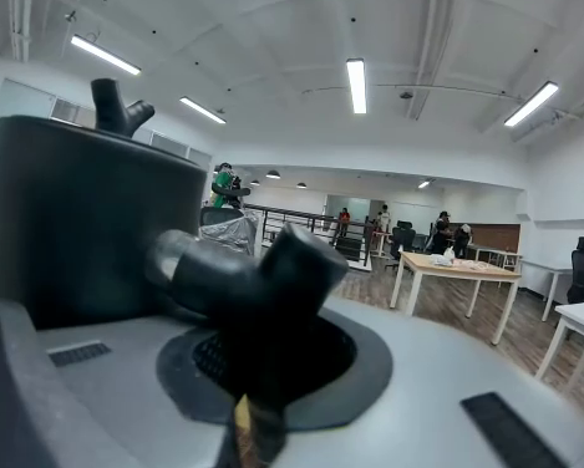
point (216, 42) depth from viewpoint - 2.1 m
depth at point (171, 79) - 2.9 m
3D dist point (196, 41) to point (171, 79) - 1.4 m
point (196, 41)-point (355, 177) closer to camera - point (196, 41)
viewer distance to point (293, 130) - 4.2 m
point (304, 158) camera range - 4.2 m
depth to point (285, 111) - 4.2 m
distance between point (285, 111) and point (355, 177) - 2.8 m
